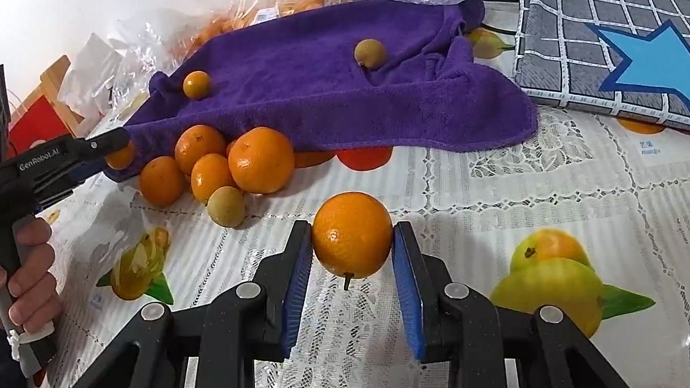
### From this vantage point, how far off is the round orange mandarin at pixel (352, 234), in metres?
About 0.109 metres.

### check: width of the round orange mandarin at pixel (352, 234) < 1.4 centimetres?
Nope.

